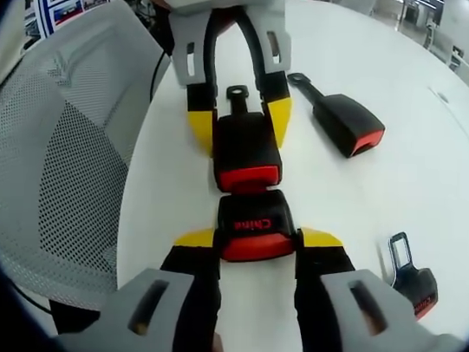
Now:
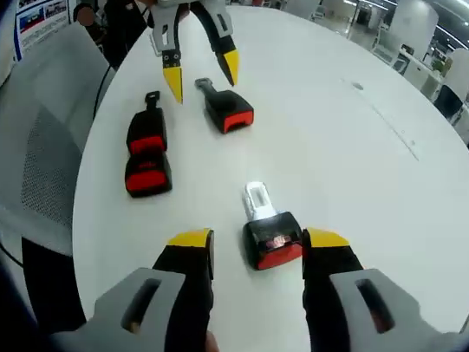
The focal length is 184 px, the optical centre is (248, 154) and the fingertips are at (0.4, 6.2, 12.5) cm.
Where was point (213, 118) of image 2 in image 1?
[332, 132]
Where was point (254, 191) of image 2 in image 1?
[398, 246]
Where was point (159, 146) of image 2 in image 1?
[272, 180]
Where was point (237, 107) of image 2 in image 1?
[366, 122]
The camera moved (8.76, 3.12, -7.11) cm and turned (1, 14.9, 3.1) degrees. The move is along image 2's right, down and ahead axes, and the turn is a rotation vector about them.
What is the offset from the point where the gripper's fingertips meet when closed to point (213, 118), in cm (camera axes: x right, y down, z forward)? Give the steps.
In image 1: (332, 132)
Lens distortion: too large to triangulate
Estimated depth ≈ 25.9 cm
Right of the camera ≈ -5.1 cm
Down from the camera ≈ -5.2 cm
From the fingertips = (right, down, depth) - fingertips = (-5.1, -5.2, 25.9) - (0.4, 6.2, 12.5) = (-5.5, -11.4, 13.4) cm
Would the fingertips close on that exact spot? no
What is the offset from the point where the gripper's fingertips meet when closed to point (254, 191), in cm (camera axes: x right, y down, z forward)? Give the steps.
In image 1: (398, 246)
Lens distortion: too large to triangulate
Estimated depth ≈ 19.5 cm
Right of the camera = (x - centre x) * depth / focal length = (254 - 248) * 19.5 / 184 = 0.6 cm
Down from the camera = (y - centre y) * depth / focal length = (191 - 154) * 19.5 / 184 = 3.9 cm
From the fingertips = (right, down, depth) - fingertips = (0.6, 3.9, 19.5) - (0.4, 6.2, 12.5) = (0.2, -2.3, 7.0) cm
Would the fingertips close on that exact spot? no
